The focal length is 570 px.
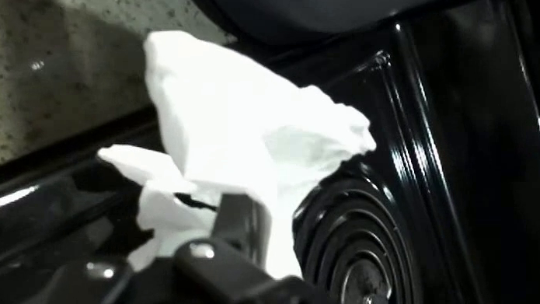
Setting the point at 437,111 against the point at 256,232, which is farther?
the point at 437,111

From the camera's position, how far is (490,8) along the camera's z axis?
0.392m

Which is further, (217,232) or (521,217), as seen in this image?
(521,217)

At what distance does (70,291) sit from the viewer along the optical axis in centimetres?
10.4

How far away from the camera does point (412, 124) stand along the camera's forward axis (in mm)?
435

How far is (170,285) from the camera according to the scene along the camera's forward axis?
0.114m

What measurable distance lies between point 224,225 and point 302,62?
209mm

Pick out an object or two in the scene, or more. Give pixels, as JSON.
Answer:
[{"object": "tissue", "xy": [239, 124]}]

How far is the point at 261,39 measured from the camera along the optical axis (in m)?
0.343

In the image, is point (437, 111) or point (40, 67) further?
point (437, 111)

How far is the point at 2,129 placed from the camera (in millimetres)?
236

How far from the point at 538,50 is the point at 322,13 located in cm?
16.9

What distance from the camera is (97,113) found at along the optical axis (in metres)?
0.272

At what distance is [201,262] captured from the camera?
4.44 inches

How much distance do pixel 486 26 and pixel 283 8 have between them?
17.1 cm

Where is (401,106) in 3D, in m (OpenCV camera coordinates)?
(0.100, -0.035, 0.427)

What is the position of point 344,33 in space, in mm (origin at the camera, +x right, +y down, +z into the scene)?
(48, -76, 359)

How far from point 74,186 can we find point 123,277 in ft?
0.370
